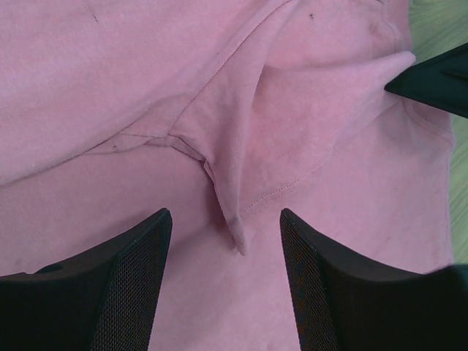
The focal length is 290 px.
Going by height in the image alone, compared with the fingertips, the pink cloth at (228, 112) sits higher.
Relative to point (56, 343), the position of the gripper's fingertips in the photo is higher.
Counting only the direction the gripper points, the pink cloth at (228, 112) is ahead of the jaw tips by 57 mm.
